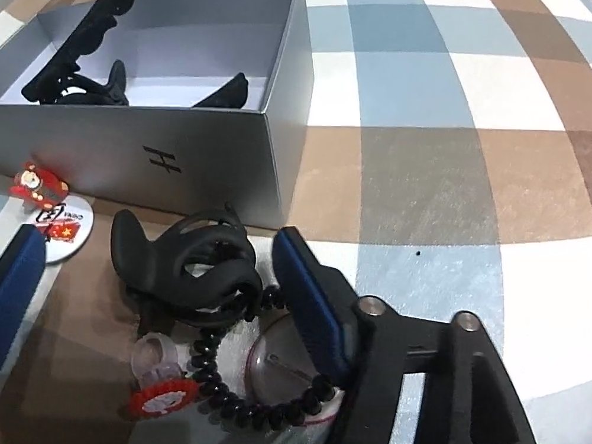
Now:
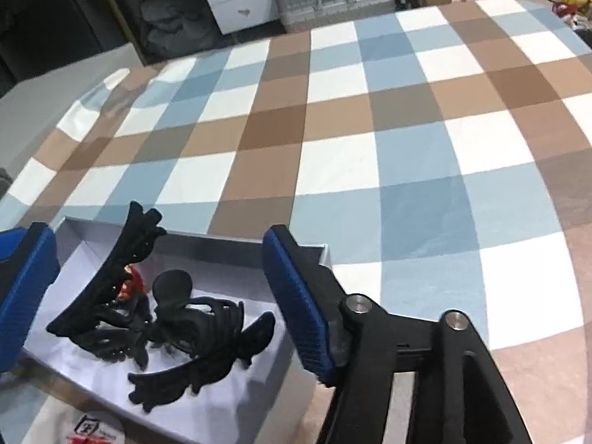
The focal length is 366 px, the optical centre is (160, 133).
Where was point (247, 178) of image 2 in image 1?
hidden
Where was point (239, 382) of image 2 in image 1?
hidden
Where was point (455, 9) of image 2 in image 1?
out of view
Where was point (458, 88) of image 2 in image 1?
out of view
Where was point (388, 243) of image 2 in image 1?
[360, 40]
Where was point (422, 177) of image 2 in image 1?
[388, 1]
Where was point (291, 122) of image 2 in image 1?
out of view
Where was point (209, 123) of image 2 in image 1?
out of view
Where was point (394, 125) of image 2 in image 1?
out of view
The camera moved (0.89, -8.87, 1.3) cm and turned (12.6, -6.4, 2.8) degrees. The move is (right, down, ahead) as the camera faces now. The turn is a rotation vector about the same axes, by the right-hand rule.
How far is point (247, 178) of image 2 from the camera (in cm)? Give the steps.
Same point in image 1: hidden, so can't triangulate
Depth by eye ≈ 29.7 cm
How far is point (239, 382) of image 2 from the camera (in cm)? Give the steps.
Same point in image 1: hidden, so can't triangulate
Depth by eye ≈ 15.7 cm
